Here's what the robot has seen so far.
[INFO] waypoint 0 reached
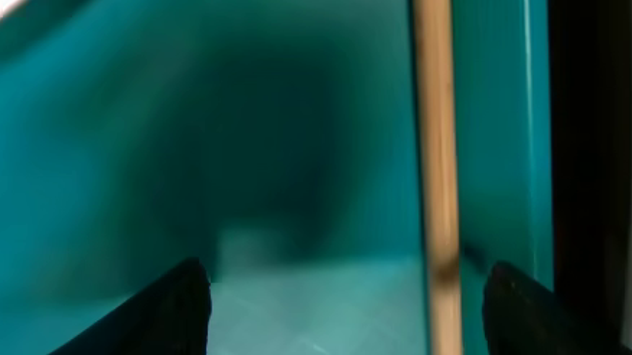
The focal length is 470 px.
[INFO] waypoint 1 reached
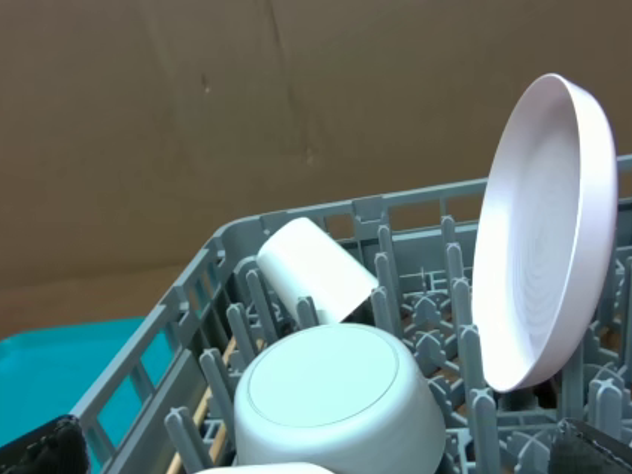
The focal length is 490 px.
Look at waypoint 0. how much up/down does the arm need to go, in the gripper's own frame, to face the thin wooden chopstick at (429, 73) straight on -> up: 1.5 in
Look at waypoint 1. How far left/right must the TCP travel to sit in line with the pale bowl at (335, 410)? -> right: 0.3 in
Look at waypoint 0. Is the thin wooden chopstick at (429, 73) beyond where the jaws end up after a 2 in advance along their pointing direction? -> nope
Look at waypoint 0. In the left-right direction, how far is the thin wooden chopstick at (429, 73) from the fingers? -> right: 0.7 in
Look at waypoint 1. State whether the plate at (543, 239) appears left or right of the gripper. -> right
